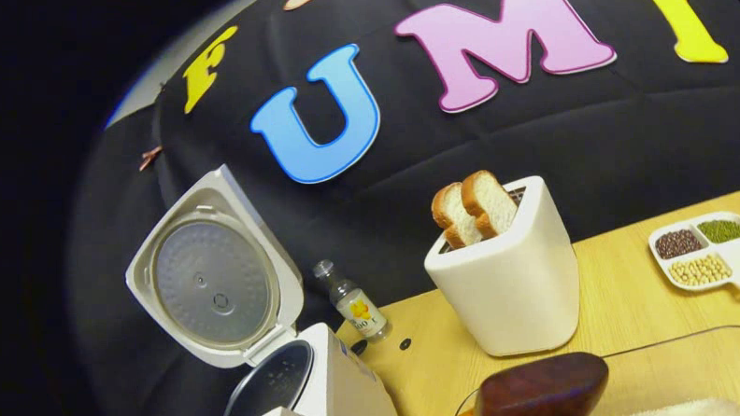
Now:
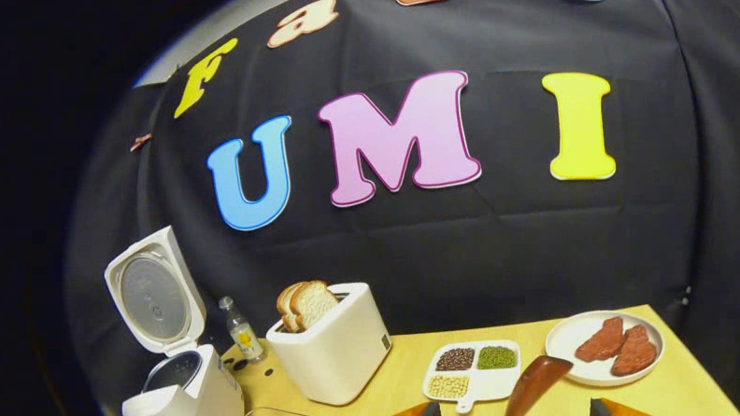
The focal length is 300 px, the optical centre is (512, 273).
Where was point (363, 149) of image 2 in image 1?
[470, 49]
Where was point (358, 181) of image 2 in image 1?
[473, 80]
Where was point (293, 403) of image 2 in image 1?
[467, 374]
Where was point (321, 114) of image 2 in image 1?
[399, 30]
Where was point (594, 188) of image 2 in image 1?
[715, 71]
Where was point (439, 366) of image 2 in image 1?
[665, 254]
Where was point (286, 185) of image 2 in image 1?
[372, 109]
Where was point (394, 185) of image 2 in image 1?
[521, 76]
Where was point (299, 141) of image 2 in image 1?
[377, 62]
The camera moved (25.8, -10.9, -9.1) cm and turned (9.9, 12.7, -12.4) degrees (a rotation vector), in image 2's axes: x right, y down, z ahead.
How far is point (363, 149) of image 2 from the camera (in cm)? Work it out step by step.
Match in image 1: (470, 49)
Lens distortion: too large to triangulate
Estimated depth ≈ 57.0 cm
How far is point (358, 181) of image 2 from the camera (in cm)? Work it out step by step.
Match in image 1: (473, 80)
Lens distortion: too large to triangulate
Estimated depth ≈ 59.6 cm
